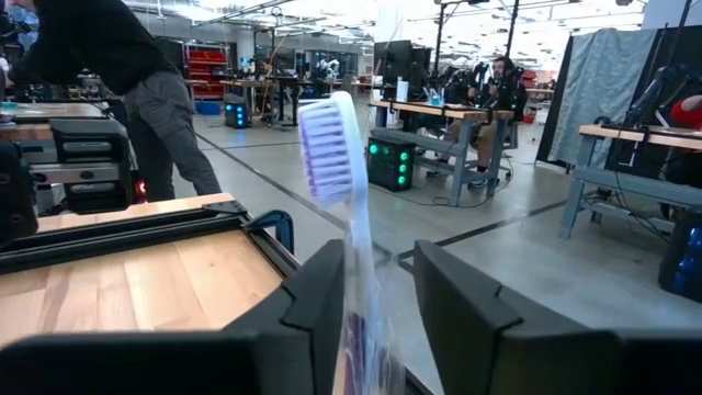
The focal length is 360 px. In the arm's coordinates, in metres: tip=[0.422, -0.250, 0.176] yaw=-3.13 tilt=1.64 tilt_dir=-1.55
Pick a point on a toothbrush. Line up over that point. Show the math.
Toothbrush: pixel (330, 133)
Spot straight below the gripper: below the picture
Error right in the picture ≈ -0.017 m
Error up in the picture ≈ 0.006 m
Picture right, in the arm's axes = (cos(yaw), sin(yaw)) = (cos(-3.13), sin(-3.13)) = (-1.000, -0.012)
Picture up, in the arm's axes = (-sin(yaw), cos(yaw)) = (0.012, -1.000)
Move = error right · picture right + error up · picture up = -0.017 · (-1.000, -0.012) + 0.006 · (0.012, -1.000) = (0.017, -0.006) m
Target = tip + move = (0.422, -0.250) + (0.017, -0.006) = (0.439, -0.256) m
Distance to move = √(0.017² + (-0.006)²) = 0.018 m
Lined up before the move (within 0.02 m)? 0.018 < 0.02, so yes
